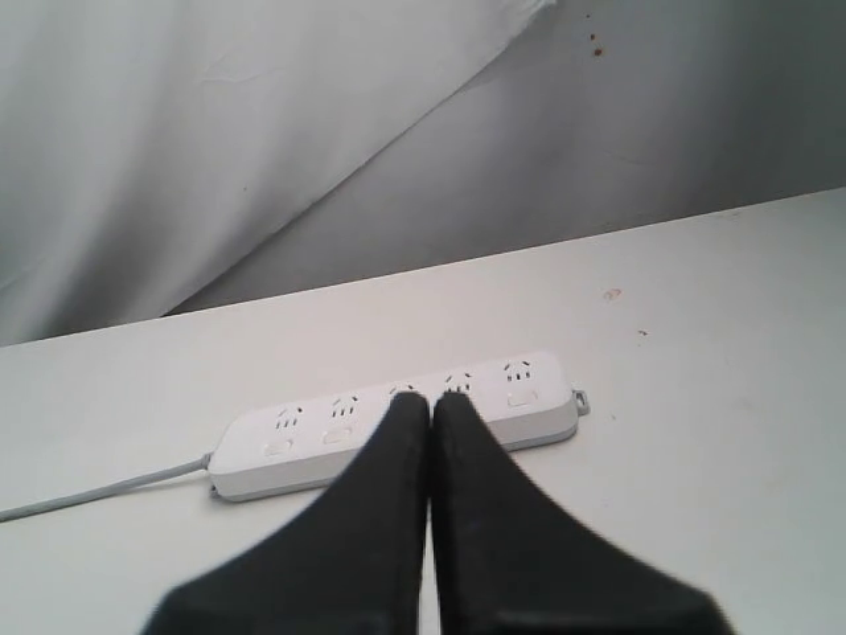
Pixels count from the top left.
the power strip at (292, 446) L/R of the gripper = Left
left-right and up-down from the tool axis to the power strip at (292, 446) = 3 inches left; 7 inches down
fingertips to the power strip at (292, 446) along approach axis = 11 inches
